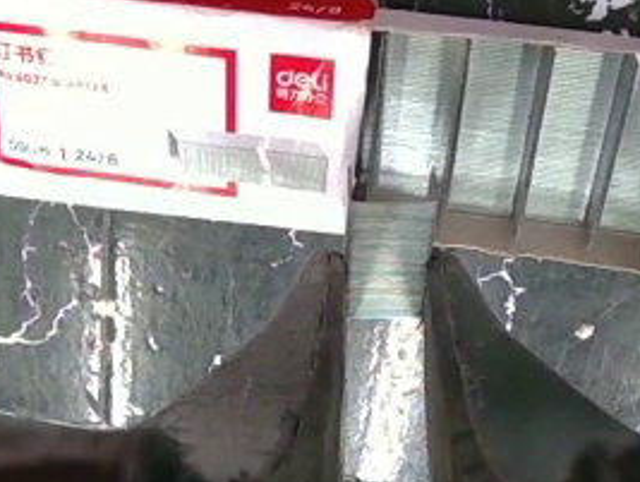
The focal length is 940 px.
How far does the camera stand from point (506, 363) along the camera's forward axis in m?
0.098

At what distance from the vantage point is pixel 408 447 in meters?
0.204

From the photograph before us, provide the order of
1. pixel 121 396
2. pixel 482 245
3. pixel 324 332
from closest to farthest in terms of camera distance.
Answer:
pixel 324 332 → pixel 482 245 → pixel 121 396

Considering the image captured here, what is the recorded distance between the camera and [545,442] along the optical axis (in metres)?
0.076

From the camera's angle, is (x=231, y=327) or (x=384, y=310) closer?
(x=384, y=310)

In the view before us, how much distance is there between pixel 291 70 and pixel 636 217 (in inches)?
2.56

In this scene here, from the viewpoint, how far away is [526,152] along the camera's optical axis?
0.151 m

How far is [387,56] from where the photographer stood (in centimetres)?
14.2

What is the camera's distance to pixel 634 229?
161mm

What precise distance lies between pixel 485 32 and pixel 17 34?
0.072m

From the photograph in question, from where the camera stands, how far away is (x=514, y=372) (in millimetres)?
95

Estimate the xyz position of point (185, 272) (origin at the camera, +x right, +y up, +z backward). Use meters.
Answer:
(-0.025, -0.006, -0.185)

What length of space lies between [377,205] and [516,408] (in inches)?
2.52

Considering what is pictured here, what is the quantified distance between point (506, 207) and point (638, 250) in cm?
2.5

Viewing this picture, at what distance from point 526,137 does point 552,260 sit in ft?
0.099

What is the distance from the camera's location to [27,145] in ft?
0.525

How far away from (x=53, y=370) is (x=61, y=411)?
1.2cm

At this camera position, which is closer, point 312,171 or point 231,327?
point 312,171

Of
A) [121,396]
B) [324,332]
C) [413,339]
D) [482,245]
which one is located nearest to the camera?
[324,332]

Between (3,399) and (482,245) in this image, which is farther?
(3,399)

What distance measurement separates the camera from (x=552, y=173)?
154 mm

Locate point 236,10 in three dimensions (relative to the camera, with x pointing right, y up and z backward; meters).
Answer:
(-0.012, 0.035, -0.140)

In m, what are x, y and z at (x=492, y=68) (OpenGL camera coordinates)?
(0.027, 0.027, -0.142)
